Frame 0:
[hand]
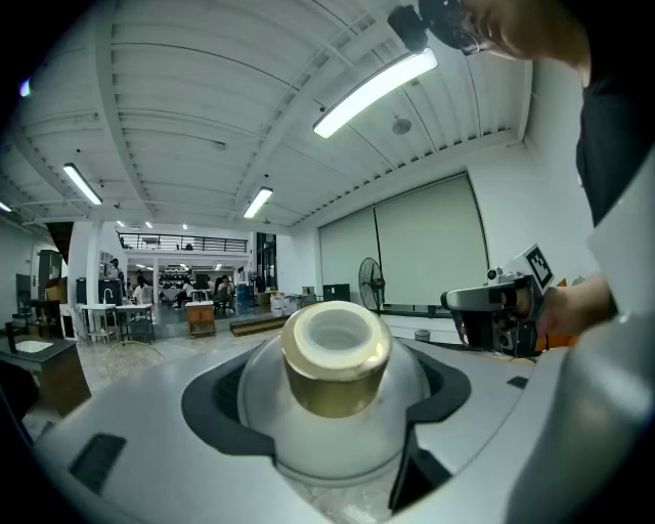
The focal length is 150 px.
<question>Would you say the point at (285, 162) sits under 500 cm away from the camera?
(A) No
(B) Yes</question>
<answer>(B) Yes</answer>
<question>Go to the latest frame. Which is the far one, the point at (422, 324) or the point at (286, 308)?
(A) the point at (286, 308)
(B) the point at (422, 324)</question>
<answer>(A) the point at (286, 308)</answer>
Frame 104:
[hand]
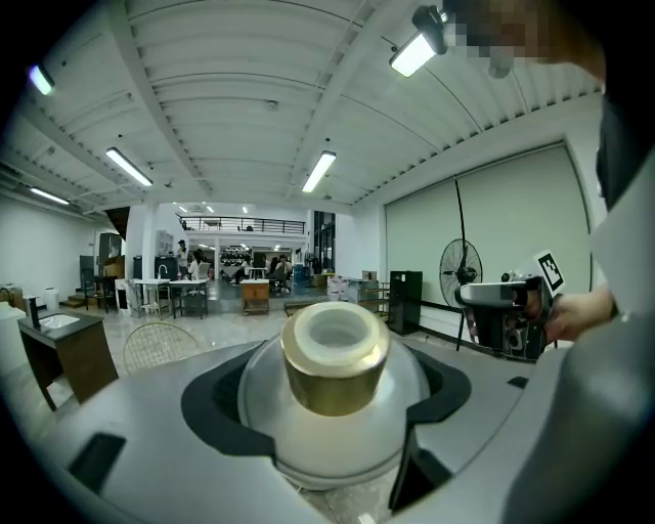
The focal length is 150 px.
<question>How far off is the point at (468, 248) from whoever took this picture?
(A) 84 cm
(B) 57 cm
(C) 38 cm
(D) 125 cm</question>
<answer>(D) 125 cm</answer>
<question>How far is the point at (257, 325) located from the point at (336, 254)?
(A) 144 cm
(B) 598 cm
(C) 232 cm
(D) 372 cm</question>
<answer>(D) 372 cm</answer>
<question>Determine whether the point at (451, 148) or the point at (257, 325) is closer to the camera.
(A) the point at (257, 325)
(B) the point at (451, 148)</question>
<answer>(B) the point at (451, 148)</answer>
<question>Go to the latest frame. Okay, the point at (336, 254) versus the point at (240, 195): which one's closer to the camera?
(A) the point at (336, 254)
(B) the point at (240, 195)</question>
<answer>(B) the point at (240, 195)</answer>
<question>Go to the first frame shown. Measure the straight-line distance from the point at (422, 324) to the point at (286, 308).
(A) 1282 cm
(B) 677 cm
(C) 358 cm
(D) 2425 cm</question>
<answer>(C) 358 cm</answer>
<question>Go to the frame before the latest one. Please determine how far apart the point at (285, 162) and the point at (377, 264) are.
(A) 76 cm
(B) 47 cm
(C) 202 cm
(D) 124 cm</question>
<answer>(C) 202 cm</answer>
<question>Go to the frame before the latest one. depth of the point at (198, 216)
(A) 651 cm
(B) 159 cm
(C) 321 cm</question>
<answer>(C) 321 cm</answer>
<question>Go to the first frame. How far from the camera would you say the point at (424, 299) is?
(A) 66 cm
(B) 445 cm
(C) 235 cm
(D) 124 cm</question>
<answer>(C) 235 cm</answer>
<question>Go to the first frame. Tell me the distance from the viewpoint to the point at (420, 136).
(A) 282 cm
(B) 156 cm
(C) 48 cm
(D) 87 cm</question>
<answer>(B) 156 cm</answer>
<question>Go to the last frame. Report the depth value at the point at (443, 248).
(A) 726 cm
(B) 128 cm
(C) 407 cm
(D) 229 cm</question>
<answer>(D) 229 cm</answer>
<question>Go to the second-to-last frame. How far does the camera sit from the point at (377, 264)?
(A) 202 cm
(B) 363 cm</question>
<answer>(A) 202 cm</answer>
